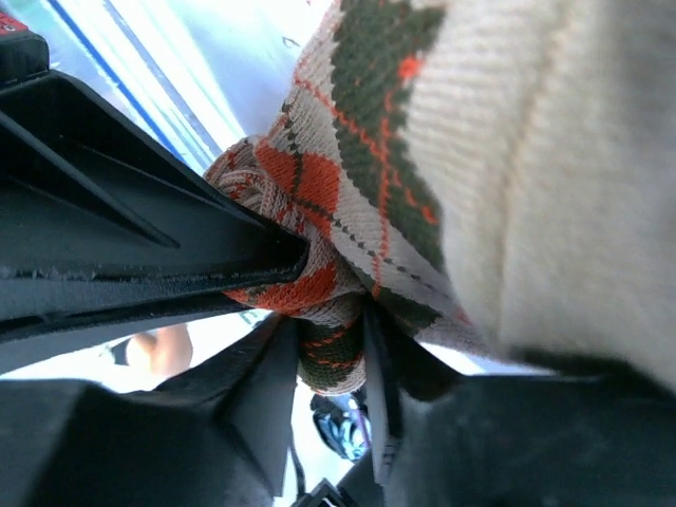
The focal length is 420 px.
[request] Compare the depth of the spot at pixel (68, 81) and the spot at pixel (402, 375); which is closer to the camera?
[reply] The spot at pixel (402, 375)
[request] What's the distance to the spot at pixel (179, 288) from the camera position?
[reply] 95 millimetres
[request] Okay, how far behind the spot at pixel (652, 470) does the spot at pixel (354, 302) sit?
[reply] 100 millimetres
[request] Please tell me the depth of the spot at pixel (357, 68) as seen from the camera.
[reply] 61 millimetres
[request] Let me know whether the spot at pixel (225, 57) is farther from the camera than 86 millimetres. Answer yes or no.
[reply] Yes
